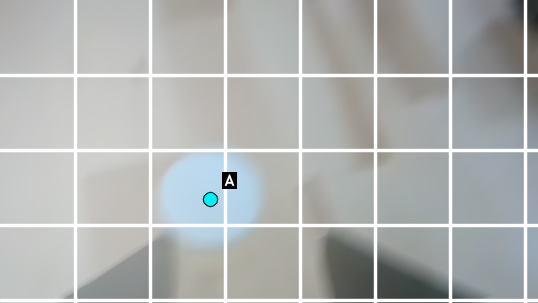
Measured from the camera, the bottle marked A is 3.8 inches away.
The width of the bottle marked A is 1.1 inches.
